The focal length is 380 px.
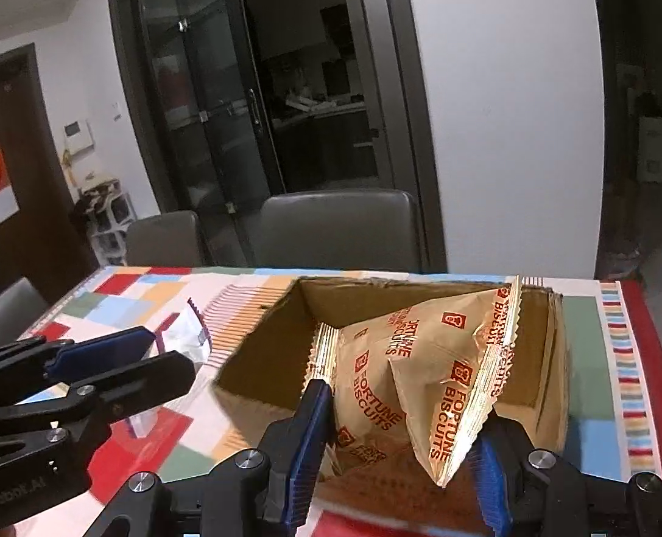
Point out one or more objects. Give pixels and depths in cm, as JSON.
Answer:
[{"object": "tan fortune-biscuit packet", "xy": [419, 385], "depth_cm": 9.5}]

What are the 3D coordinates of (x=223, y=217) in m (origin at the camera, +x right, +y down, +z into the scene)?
(-0.607, -0.285, 2.029)

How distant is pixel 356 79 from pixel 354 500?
3.900 meters

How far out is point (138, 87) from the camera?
1.730 metres

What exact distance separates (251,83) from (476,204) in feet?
3.567

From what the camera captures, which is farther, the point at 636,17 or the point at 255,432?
the point at 636,17

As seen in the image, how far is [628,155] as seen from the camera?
2.369 meters

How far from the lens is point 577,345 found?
0.375 meters

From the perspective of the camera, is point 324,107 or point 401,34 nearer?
point 401,34

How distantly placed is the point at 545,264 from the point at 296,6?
3.383 meters

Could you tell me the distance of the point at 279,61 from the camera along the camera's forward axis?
3547 mm

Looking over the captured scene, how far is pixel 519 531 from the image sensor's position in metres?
0.055

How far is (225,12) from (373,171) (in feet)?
7.643

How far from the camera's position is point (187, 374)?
0.466ft

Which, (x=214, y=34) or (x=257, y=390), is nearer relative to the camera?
(x=257, y=390)

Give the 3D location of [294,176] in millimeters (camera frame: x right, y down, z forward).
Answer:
(-359, -862, 3470)

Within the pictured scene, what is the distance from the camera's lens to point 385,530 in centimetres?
26.3

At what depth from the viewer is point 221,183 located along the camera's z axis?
6.238 feet
